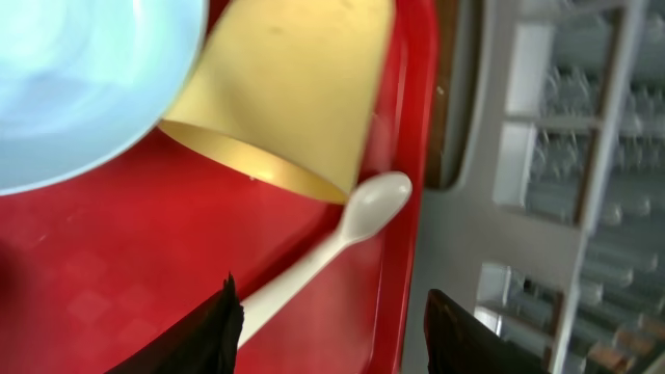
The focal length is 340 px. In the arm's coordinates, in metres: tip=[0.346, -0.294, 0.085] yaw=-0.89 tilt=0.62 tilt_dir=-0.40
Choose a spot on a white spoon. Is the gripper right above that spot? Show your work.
White spoon: at (379, 197)
Going straight down, the gripper lands at: (237, 226)
Offset right in the image ≈ 0.080 m
Offset up in the image ≈ 0.010 m
Image right, in the arm's axes = (cos(yaw), sin(yaw)) = (cos(-0.89), sin(-0.89)) = (0.629, -0.777)
Image up, in the arm's axes = (-sin(yaw), cos(yaw)) = (0.777, 0.629)
Move = offset right × image right + offset up × image up = 0.080 × (0.629, -0.777) + 0.010 × (0.777, 0.629) = (0.058, -0.056) m
Goal = tip + move = (0.346, -0.294) + (0.058, -0.056) = (0.404, -0.350) m
Distance to move = √(0.058² + (-0.056)²) = 0.081 m
Lined up (within 0.02 m)? 0.081 ≥ 0.02, so no
